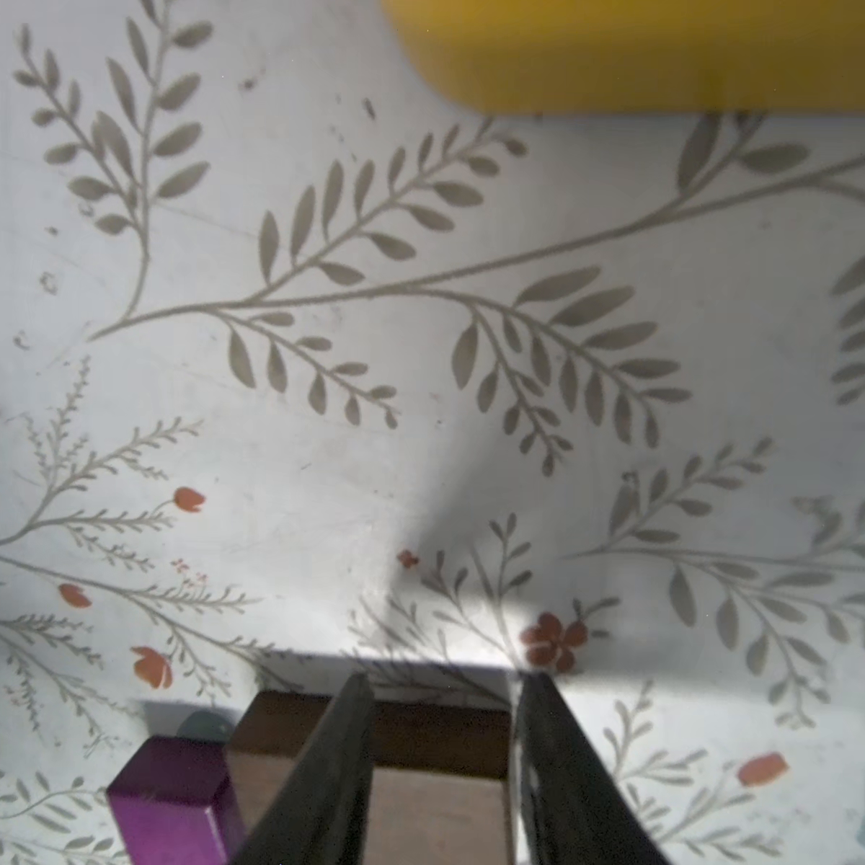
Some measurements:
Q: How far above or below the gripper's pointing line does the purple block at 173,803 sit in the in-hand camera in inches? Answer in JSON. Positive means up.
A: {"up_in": -1.2}
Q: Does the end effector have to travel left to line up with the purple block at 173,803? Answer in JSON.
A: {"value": true}
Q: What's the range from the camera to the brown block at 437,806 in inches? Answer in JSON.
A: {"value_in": 3.7}
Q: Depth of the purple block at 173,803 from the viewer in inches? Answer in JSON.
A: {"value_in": 4.3}
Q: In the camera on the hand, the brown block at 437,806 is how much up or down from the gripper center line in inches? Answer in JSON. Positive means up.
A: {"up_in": -0.6}
